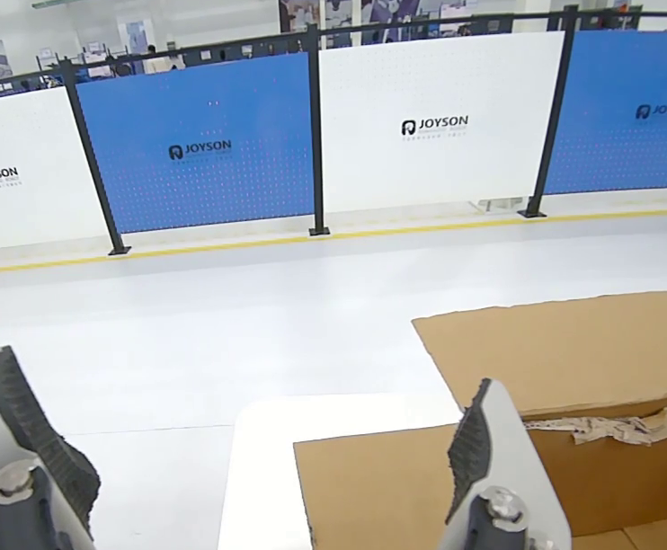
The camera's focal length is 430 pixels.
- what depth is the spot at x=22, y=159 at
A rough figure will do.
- 264cm
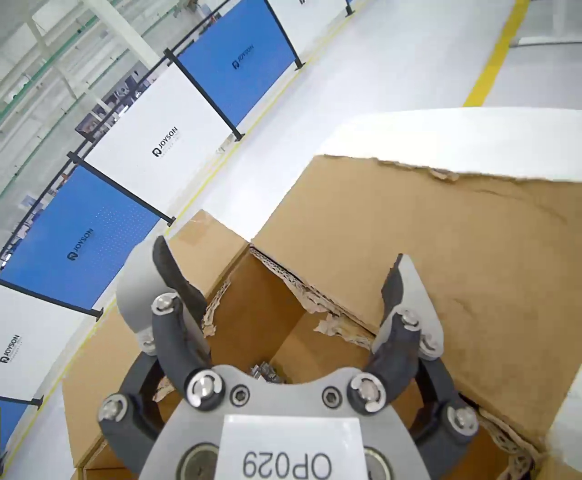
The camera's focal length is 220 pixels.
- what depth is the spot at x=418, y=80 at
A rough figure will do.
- 156cm
